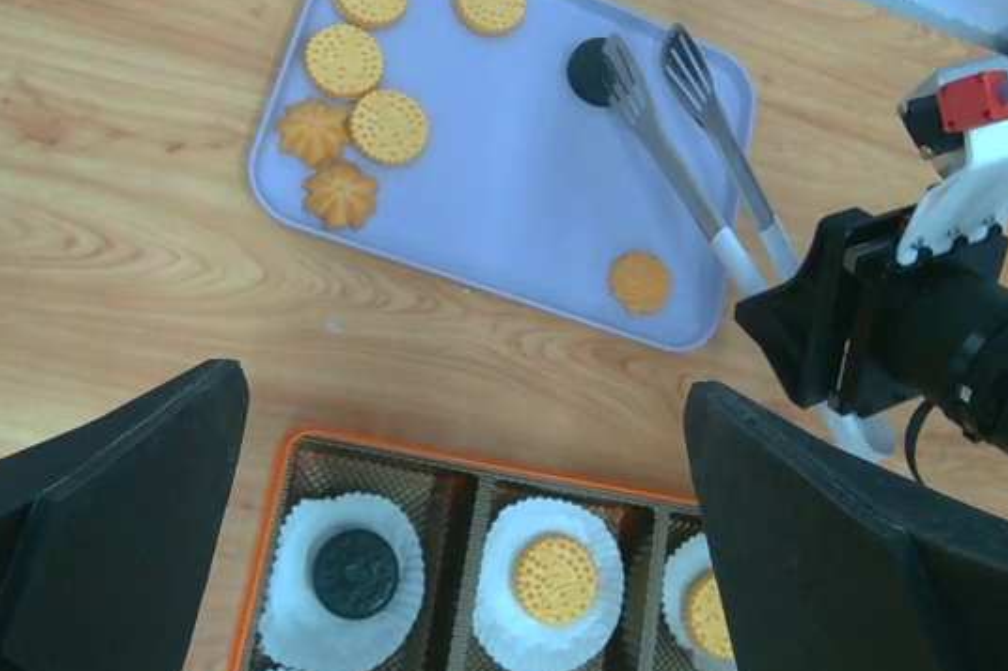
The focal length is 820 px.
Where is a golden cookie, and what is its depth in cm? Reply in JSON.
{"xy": [343, 57], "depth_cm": 48.8}
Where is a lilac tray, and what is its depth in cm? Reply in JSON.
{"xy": [531, 194], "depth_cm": 51.5}
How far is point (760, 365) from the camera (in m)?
0.539
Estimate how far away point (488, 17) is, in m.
0.523
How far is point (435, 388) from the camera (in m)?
0.474
